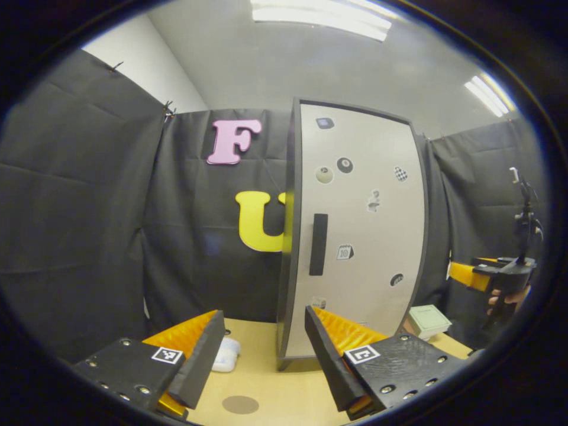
(1) Pixel <267, 211>: more than 0.5 metres from the lens or not?
A) No B) Yes
Solution: B) Yes
(2) Which is farther away in this picture, pixel <159, 168> or pixel <299, 139>?
A) pixel <299, 139> B) pixel <159, 168>
Solution: B) pixel <159, 168>
(3) Do you think pixel <309, 281> or pixel <143, 173> is closer to the camera?
A) pixel <143, 173> B) pixel <309, 281>
Solution: B) pixel <309, 281>
(4) Not the pixel distance, the real one: how far is pixel <347, 199> from pixel <143, 173>?
A) 0.99 metres B) 1.70 metres
Solution: A) 0.99 metres
(5) depth from camera for pixel <347, 199>
A) 0.28 metres B) 0.46 metres
Solution: B) 0.46 metres
